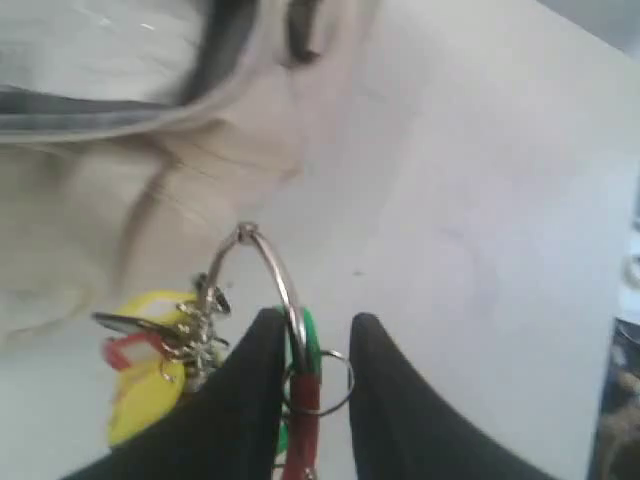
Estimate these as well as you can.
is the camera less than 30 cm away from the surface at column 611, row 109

No

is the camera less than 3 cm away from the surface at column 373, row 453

No

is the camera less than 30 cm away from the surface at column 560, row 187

No

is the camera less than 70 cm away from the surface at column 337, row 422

Yes

